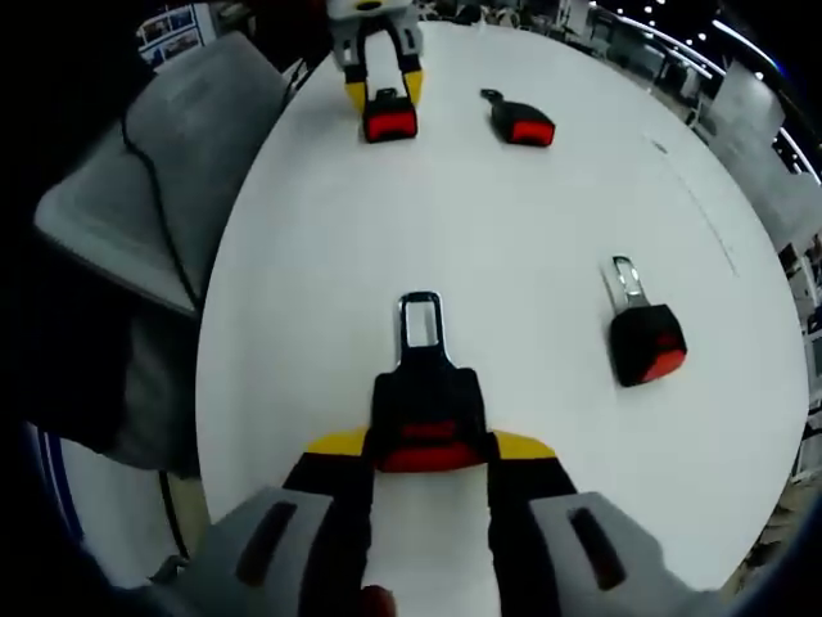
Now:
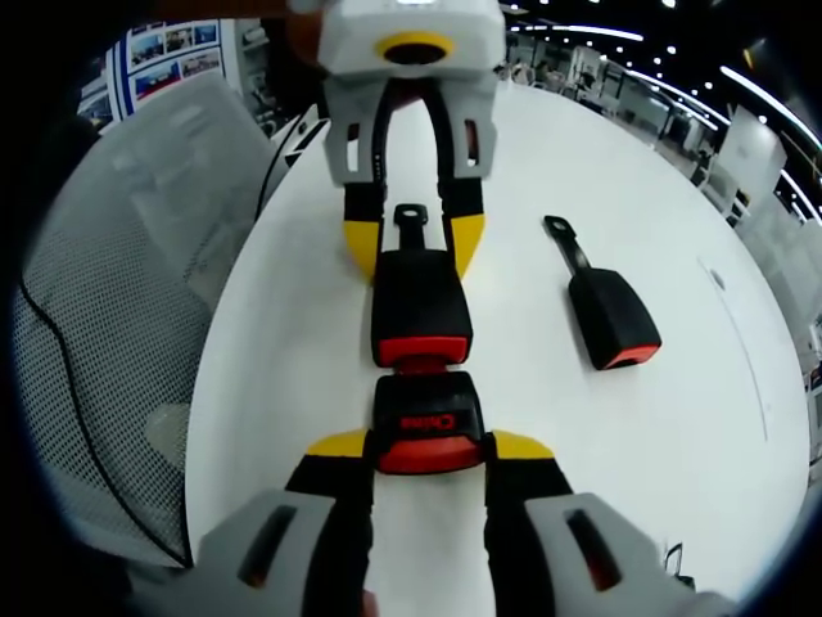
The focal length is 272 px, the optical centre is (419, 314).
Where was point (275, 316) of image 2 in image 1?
[303, 143]
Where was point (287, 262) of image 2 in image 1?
[308, 124]
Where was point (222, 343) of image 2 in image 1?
[266, 163]
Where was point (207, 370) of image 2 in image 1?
[254, 177]
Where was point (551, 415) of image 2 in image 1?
[477, 158]
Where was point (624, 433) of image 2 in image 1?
[541, 175]
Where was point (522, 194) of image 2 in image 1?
[468, 83]
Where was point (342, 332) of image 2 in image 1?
[346, 138]
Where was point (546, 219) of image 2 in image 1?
[482, 90]
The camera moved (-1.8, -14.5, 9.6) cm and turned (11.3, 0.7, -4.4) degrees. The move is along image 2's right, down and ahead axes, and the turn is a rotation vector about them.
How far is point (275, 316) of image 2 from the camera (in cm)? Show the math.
Match in image 1: (303, 143)
Lens distortion: too large to triangulate
Depth ≈ 16.4 cm
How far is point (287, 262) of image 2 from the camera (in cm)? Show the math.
Match in image 1: (308, 124)
Lens distortion: too large to triangulate
Depth ≈ 19.2 cm
